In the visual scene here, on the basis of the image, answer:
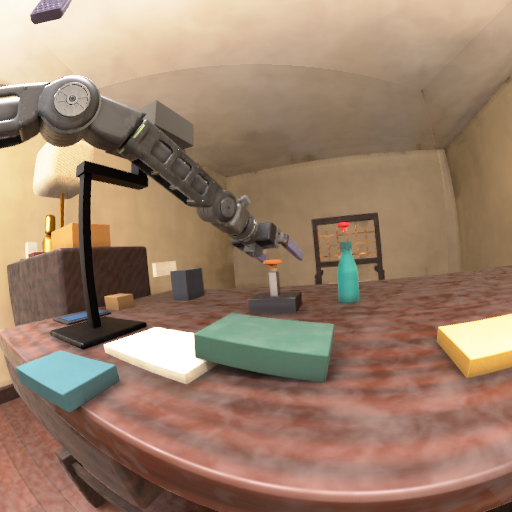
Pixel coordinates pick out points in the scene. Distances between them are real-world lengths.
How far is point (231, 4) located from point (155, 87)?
46.06 inches

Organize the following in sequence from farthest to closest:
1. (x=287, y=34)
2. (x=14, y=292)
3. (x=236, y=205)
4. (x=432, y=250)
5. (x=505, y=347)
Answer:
1. (x=432, y=250)
2. (x=287, y=34)
3. (x=14, y=292)
4. (x=236, y=205)
5. (x=505, y=347)

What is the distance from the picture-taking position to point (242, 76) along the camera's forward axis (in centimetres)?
191.7

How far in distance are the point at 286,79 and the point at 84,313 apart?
8.331 feet

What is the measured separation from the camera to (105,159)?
2251 millimetres

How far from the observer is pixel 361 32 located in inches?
49.51

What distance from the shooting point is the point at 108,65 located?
135.9 cm

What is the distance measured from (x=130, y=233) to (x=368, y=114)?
3.409 metres

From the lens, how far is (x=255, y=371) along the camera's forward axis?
28.5cm

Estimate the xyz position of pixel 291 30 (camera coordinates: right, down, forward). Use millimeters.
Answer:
(278, -1767, 1320)

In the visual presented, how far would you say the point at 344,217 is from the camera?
2.022 m

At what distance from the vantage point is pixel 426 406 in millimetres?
162

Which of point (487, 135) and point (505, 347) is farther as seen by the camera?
point (487, 135)

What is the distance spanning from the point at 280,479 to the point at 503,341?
29.6cm

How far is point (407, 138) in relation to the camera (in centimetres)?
326.4

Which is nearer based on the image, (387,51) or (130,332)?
(130,332)

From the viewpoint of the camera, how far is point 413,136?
3159 mm

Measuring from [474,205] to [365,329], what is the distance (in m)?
4.242

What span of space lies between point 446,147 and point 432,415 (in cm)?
527.6

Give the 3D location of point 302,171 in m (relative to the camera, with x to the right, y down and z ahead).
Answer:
(0.919, -1.670, 4.572)

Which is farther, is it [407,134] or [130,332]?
[407,134]

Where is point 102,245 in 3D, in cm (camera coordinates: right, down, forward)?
(-66.5, -4.6, 91.4)

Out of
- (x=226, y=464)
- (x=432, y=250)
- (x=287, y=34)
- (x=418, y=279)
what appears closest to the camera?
(x=226, y=464)
